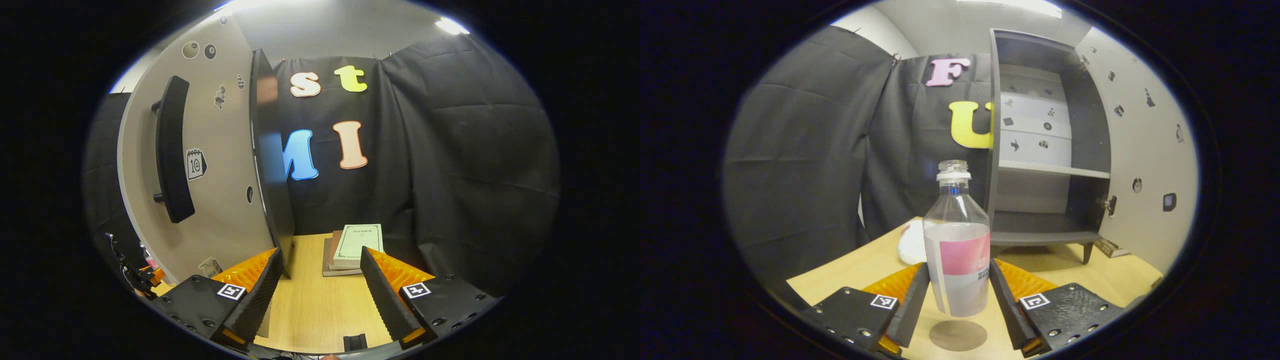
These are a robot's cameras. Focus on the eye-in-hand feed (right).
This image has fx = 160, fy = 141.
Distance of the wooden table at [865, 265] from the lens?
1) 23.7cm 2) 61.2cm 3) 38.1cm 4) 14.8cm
3)
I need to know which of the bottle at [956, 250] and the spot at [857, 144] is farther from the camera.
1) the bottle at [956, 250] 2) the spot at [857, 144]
2)
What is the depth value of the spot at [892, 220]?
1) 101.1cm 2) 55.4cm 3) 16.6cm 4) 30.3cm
1)
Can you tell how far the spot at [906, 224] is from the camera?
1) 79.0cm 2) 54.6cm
2)
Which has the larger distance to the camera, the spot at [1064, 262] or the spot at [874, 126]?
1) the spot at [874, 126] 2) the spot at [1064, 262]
1)
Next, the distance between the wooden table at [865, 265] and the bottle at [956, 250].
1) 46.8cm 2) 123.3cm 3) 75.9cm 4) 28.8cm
1)
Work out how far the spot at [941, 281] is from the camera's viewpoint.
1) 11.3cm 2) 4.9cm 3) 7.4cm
1)
